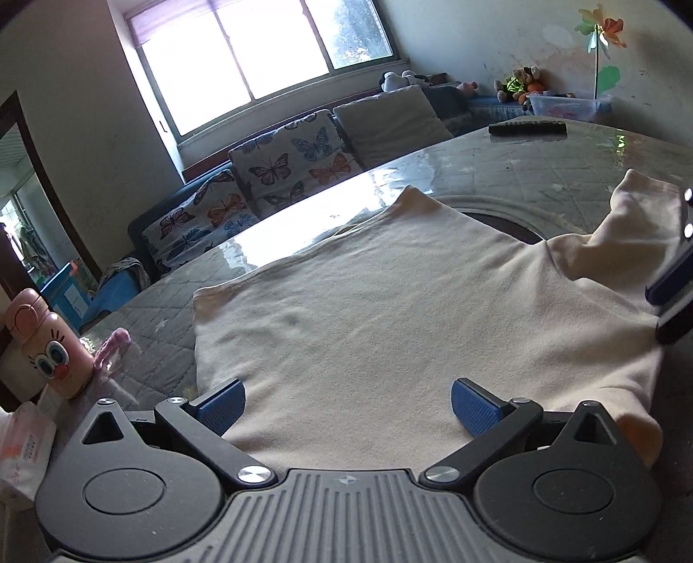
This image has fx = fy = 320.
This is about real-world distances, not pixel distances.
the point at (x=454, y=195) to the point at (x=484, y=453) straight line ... 0.343 m.
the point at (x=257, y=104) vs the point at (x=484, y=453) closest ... The point at (x=484, y=453).
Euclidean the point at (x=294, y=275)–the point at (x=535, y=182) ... 0.301 m.
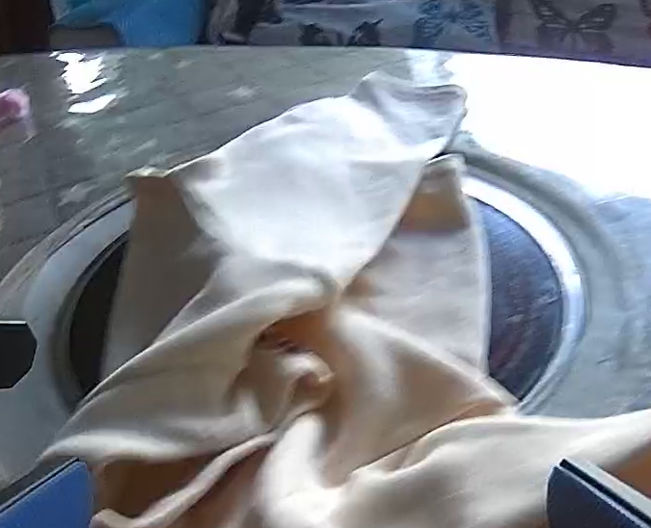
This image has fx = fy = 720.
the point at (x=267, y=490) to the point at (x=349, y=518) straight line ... 0.023 m.
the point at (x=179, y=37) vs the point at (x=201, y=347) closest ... The point at (x=201, y=347).
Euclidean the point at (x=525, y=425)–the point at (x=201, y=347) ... 0.102 m.
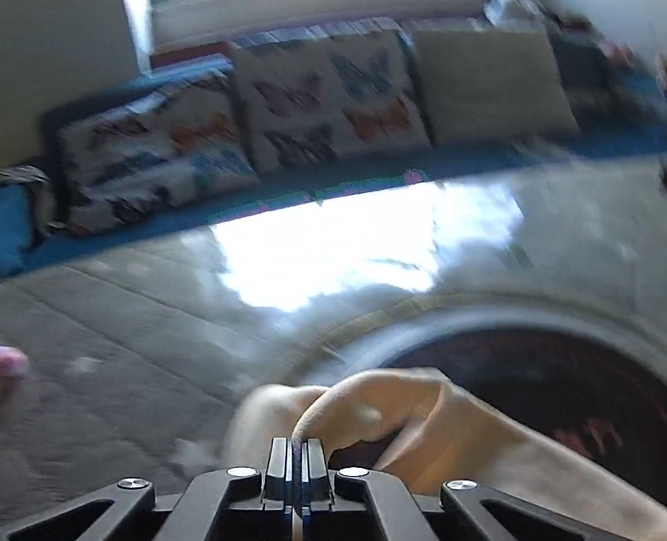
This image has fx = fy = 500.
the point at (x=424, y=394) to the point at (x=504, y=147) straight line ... 1.602 m.
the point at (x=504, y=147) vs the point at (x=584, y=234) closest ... The point at (x=584, y=234).
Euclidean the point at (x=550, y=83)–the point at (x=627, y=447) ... 1.849 m.
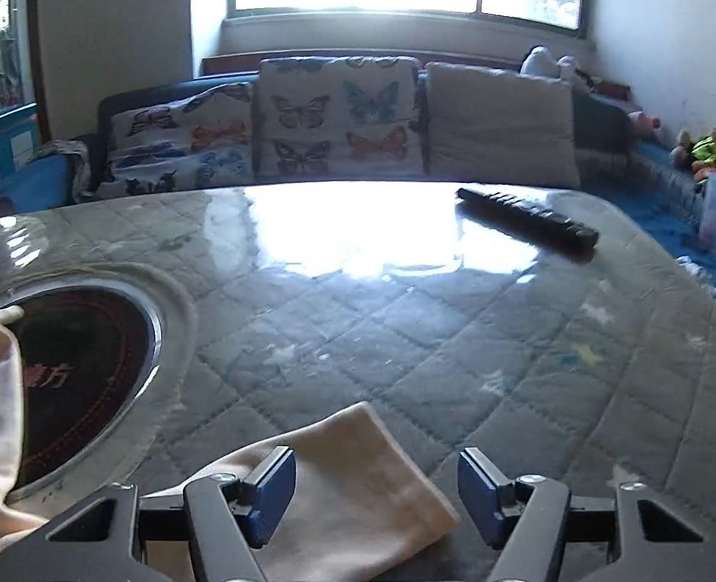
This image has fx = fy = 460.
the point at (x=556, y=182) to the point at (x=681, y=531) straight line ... 1.800 m.
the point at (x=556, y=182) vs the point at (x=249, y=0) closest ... The point at (x=556, y=182).
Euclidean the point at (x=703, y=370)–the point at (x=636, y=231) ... 0.258 m.
